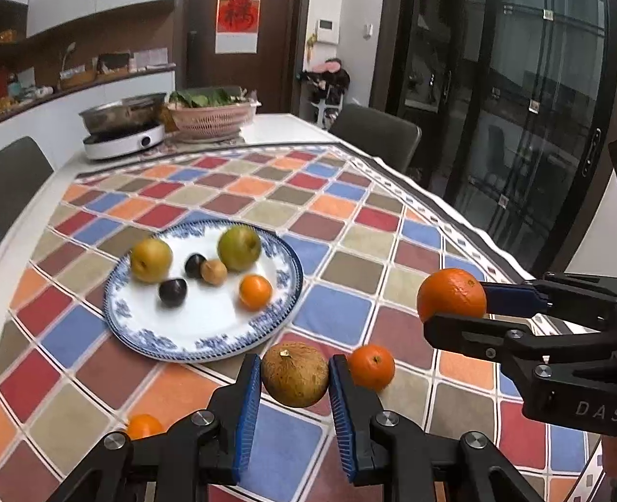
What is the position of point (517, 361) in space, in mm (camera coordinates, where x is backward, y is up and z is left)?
(-91, -40, -84)

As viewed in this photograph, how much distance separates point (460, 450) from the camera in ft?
0.19

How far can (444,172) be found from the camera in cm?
157.3

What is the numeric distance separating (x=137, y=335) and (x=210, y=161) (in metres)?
0.50

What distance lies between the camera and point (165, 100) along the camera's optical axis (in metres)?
0.73

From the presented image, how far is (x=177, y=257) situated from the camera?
334 mm

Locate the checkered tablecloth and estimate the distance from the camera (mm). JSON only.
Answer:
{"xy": [337, 273], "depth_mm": 346}

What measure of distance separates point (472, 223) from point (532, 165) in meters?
0.49

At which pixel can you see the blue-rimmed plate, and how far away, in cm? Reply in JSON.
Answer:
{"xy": [182, 340], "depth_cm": 23.5}

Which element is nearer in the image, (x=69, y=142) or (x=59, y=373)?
(x=59, y=373)

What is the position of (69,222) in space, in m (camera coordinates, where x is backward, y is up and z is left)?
(-0.393, 0.064, 0.411)

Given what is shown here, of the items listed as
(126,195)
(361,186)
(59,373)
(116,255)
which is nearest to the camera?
(59,373)

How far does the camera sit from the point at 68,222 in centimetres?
39.3

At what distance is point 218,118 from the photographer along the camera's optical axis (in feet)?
2.29

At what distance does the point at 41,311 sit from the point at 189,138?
0.63 metres

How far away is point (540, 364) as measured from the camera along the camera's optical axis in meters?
0.08

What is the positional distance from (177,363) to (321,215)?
306mm

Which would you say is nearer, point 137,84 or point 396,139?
point 396,139

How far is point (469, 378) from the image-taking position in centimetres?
24.1
